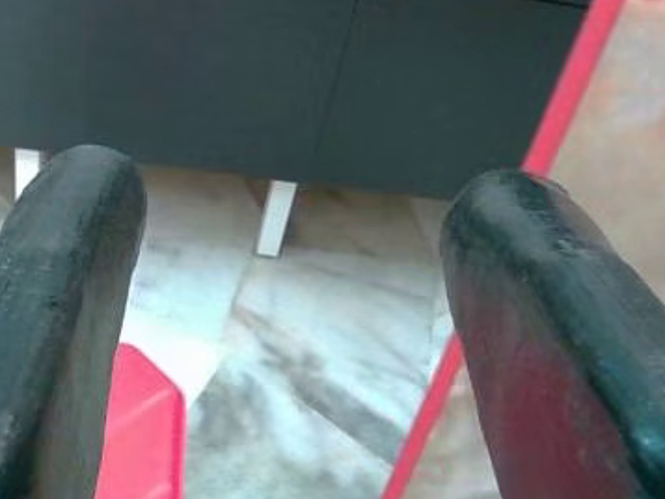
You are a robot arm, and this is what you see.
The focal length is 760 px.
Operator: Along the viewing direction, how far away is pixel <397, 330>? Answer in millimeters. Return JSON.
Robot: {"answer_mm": 1180}
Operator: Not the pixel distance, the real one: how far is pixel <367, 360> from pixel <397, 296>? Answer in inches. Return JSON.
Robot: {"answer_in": 5.9}
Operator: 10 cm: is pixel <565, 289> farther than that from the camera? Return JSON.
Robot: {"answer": false}
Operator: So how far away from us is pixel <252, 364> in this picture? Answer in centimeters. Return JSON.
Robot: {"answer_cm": 106.6}
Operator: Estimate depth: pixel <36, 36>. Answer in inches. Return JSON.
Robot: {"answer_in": 34.1}
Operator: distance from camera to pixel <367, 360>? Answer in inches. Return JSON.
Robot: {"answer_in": 44.2}
